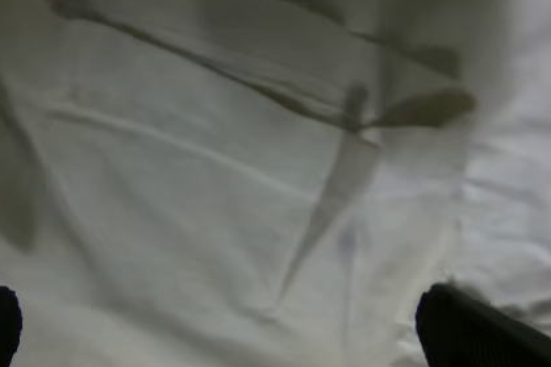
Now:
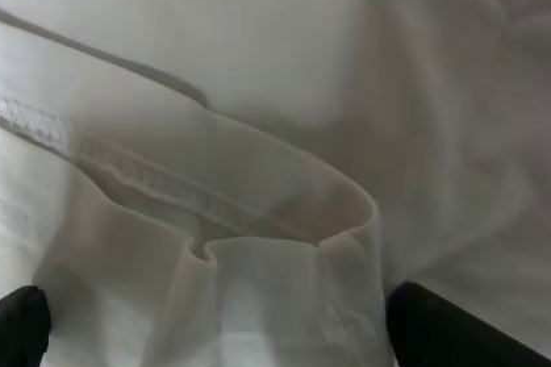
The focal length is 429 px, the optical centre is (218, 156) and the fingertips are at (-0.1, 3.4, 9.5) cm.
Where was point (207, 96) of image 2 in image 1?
[343, 16]
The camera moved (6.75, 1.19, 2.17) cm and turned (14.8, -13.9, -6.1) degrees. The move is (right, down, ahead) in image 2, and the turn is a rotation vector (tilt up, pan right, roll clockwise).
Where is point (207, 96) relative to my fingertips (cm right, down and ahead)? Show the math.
In image 1: (343, 16)
Lens distortion: small
Without the rotation = (343, 16) rotated by (-14.8, 13.9, 6.1) degrees = (468, 144)
Parallax in x = 468 - 207 = 261 px
Pixels from centre = 468 - 218 = 250 px
Depth = (focal length · move right - pixels from centre · move ahead) / parallax = (429 · 6.75 - 250 · 2.17) / 261 = (2895.75 - 542.5) / 261 = 2353.25 / 261 = 9.0 cm
Right of the camera = (x - centre x) · depth / focal length = (207 - 218) · 9.0 / 429 = -0.2 cm
Down from the camera = (y - centre y) · depth / focal length = (96 - 156) · 9.0 / 429 = -1.3 cm
From the fingertips = (right, down, depth) - fingertips = (-0.2, -1.3, 9.0) - (-0.1, 3.4, 9.5) = (-0.1, -4.7, -0.5) cm
Is that point where the fingertips would close? no
